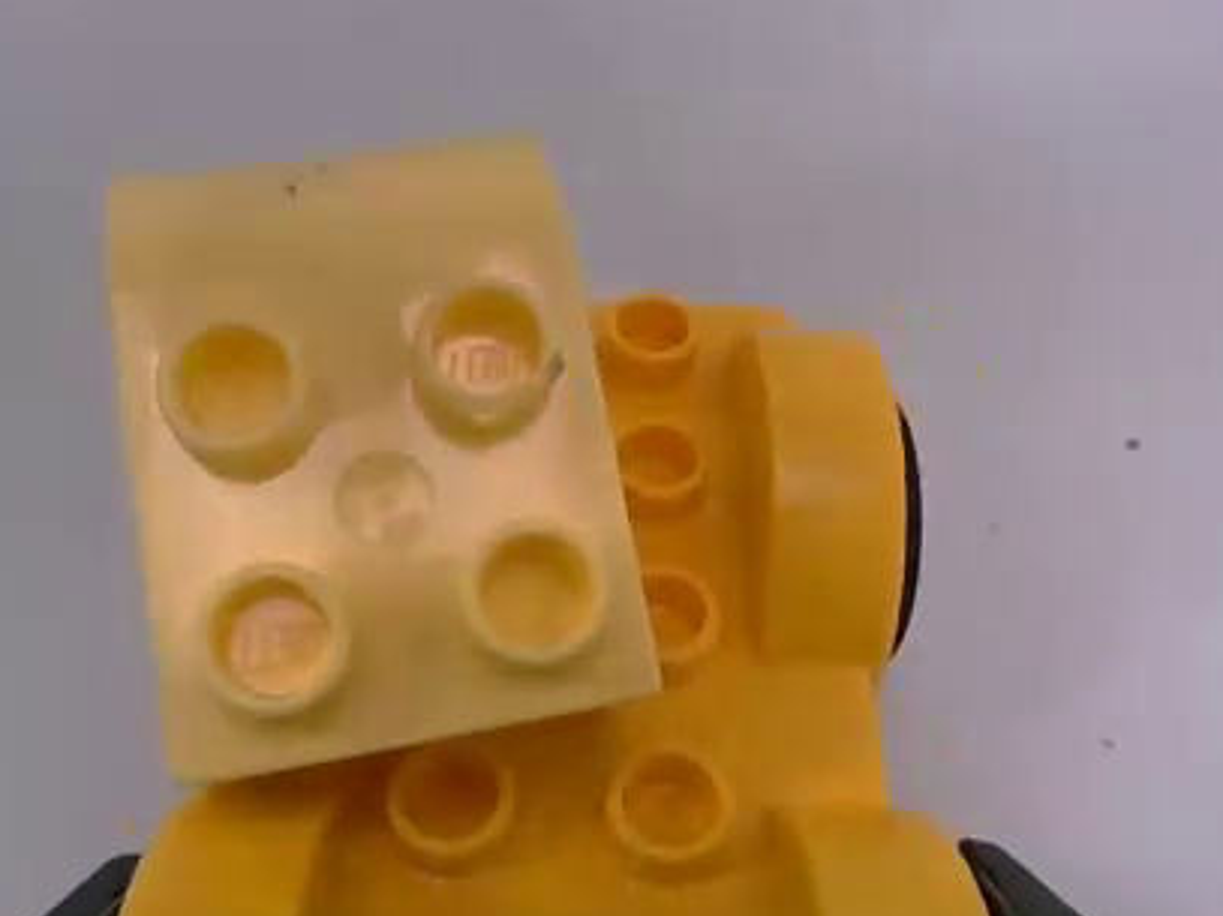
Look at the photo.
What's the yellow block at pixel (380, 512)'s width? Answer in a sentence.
In reality, the yellow block at pixel (380, 512) is 3.2 cm wide.
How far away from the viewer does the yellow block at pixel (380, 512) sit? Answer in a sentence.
From the viewpoint of this photo, the yellow block at pixel (380, 512) is 8.0 cm away.
